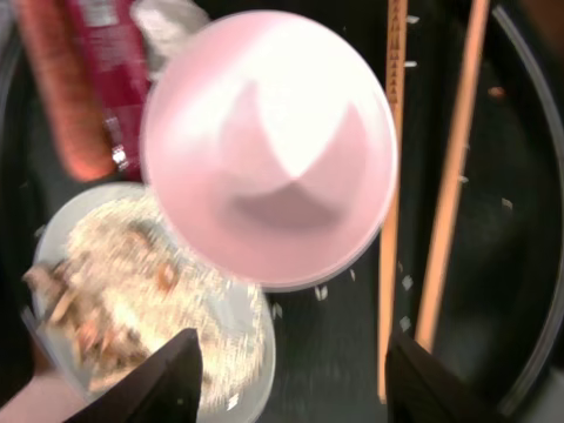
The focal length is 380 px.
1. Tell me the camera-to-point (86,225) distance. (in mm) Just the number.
253
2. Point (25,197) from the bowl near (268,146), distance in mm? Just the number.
197
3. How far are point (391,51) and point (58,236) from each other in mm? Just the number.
241
